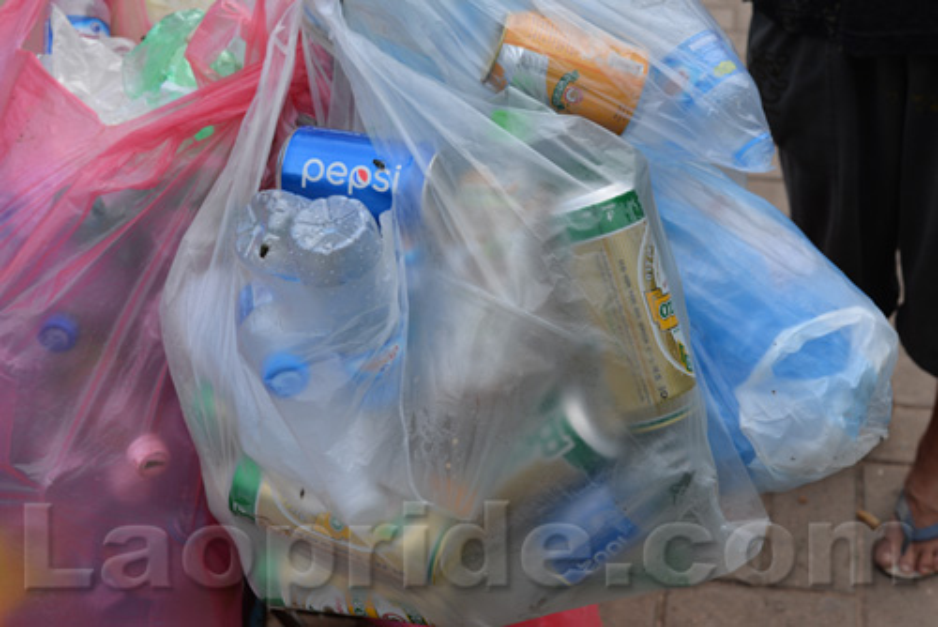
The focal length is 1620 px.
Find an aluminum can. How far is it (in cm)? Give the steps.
Location: (631, 306)
Opposite edges: (597, 190), (665, 425)
Apparent size = sqrt((665 - 597)**2 + (425 - 190)**2) = 245 px
Physical size ~ 11.8 cm
Depth = focal length * physical size / apparent size = 1620 * 11.8 / 245 = 78.0 cm
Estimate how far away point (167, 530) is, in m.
0.900
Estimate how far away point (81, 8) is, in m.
1.001
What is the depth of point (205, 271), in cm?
85.8
